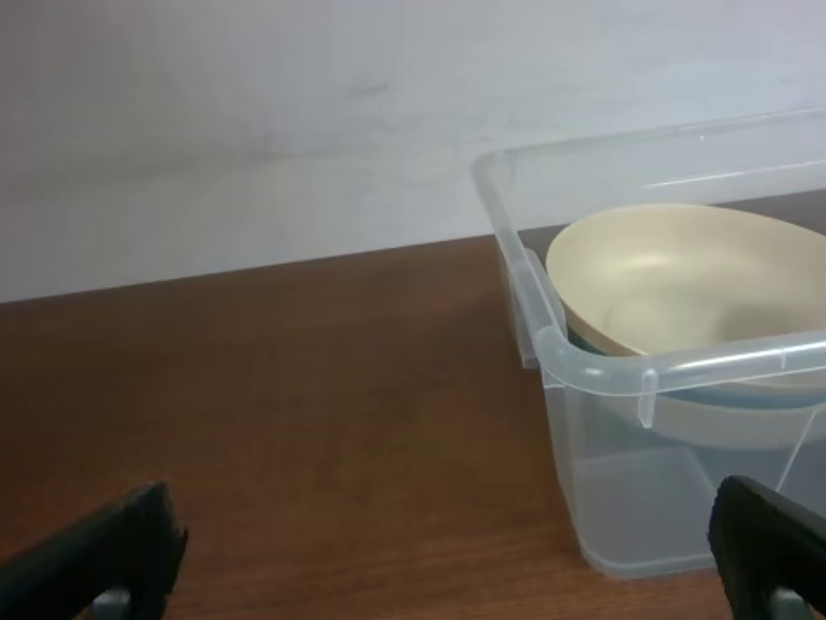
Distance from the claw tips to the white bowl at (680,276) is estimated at thirty-six centimetres.
